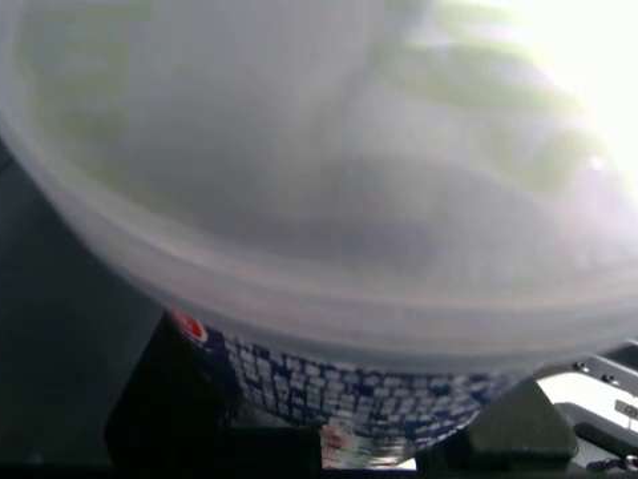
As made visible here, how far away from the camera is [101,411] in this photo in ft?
0.749

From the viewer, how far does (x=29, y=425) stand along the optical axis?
0.218 m

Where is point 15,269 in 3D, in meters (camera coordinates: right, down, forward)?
(-0.193, 0.019, 0.258)

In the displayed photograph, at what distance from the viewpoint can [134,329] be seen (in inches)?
10.01

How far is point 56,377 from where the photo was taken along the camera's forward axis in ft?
0.765

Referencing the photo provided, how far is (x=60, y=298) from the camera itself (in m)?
0.255

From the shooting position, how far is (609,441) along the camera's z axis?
1.309 feet

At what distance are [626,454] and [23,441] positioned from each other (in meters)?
0.461

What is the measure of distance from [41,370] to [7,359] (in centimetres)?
2.1

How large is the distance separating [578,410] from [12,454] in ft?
1.442

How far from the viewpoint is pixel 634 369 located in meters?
0.425

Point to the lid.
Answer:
[358,173]

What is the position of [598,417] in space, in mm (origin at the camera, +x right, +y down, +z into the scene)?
(246, 157, 407)

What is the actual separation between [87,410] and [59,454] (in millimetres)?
24

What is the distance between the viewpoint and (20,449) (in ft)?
0.695
